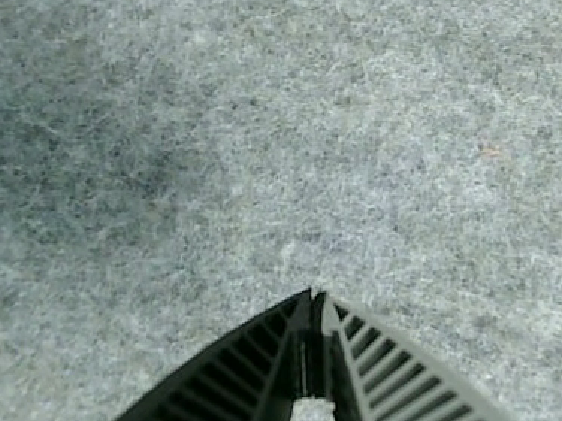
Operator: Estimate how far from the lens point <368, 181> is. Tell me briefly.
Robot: Estimated at 16.9 cm.
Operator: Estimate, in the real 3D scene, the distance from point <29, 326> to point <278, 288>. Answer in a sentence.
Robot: The distance is about 5.7 cm.
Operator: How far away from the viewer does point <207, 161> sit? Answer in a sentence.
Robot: Point <207, 161> sits about 16.7 cm away.
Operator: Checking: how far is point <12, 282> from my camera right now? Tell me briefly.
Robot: About 16.1 cm from the camera.
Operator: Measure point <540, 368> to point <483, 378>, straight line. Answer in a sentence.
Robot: I'd say 1.5 cm.
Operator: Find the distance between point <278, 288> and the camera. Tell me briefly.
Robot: Close to 16.5 cm.
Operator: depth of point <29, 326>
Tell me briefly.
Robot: Roughly 16.0 cm.
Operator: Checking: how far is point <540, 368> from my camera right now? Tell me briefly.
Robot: 16.7 cm or so.
